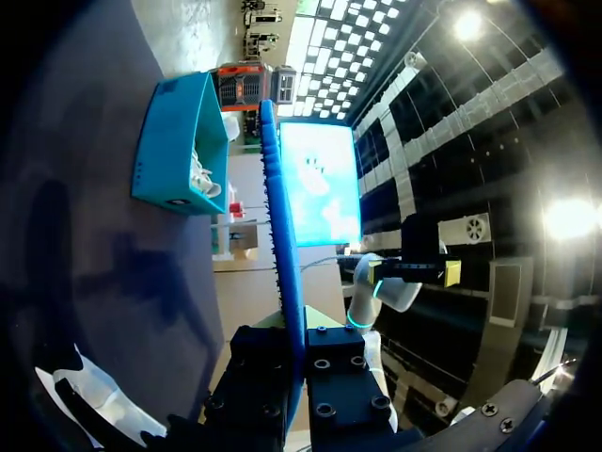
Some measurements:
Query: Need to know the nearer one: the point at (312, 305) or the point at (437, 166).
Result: The point at (312, 305)
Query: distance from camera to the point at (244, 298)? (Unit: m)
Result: 2.07 meters
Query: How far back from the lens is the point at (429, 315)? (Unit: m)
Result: 4.03 meters
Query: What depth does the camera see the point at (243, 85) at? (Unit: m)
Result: 2.25 meters
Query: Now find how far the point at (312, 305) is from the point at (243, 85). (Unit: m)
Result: 3.13 meters
